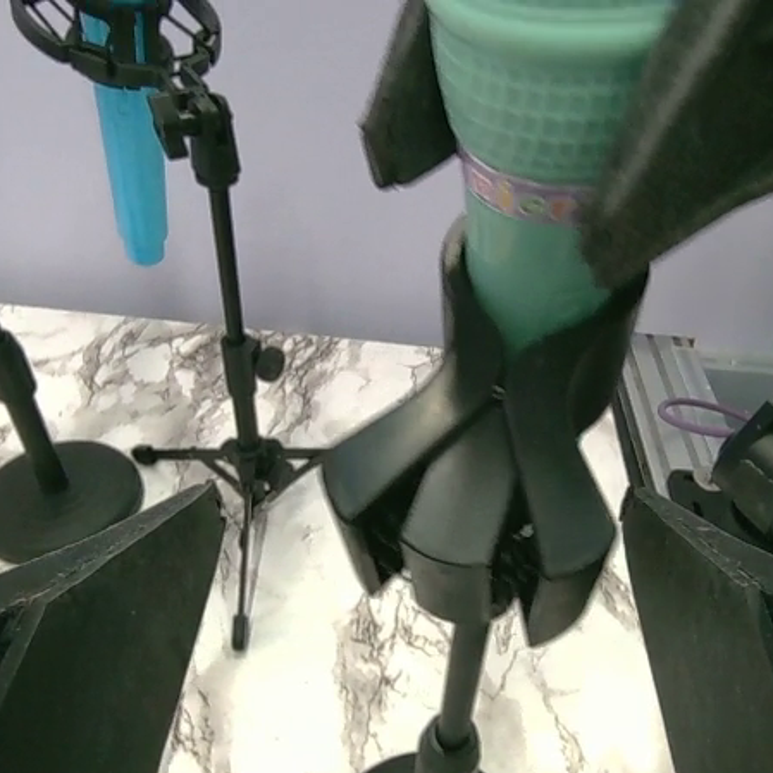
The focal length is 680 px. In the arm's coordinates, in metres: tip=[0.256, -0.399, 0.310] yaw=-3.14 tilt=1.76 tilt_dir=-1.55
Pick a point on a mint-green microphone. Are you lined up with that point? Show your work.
Mint-green microphone: at (538, 76)
Where the gripper would land if lowered vertically: (419, 506)
Gap right in the picture ≈ 0.012 m
Gap up in the picture ≈ -0.001 m
Picture right, in the arm's axes = (cos(yaw), sin(yaw)) = (cos(-3.14), sin(-3.14)) = (-1.000, -0.002)
Picture up, in the arm's axes = (-sin(yaw), cos(yaw)) = (0.002, -1.000)
Move = gap right × picture right + gap up × picture up = 0.012 × (-1.000, -0.002) + (-0.001) × (0.002, -1.000) = (-0.012, 0.001) m
Target = tip + move = (0.256, -0.399) + (-0.012, 0.001) = (0.244, -0.398) m
Distance to move = √((-0.012)² + 0.001²) = 0.012 m
Lined up (within 0.02 m)? 0.012 < 0.02, so yes
